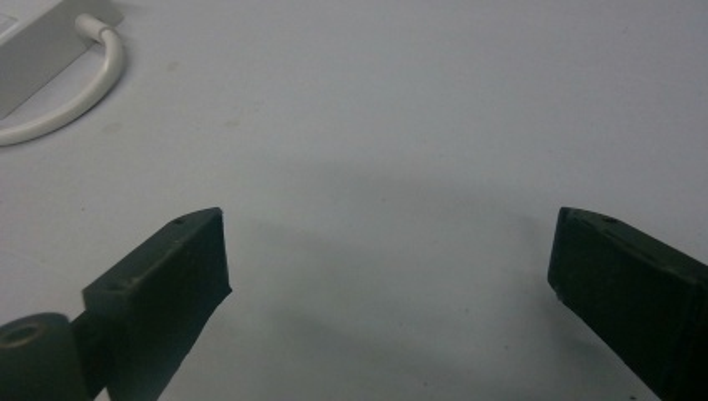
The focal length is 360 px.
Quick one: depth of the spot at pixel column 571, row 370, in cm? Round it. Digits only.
10

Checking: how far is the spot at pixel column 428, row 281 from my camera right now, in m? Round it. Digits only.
0.11

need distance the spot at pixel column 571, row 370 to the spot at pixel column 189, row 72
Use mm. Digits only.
193

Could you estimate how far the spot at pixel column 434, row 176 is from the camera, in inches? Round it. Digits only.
5

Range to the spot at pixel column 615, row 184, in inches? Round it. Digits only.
5

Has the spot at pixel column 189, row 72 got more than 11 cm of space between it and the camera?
Yes

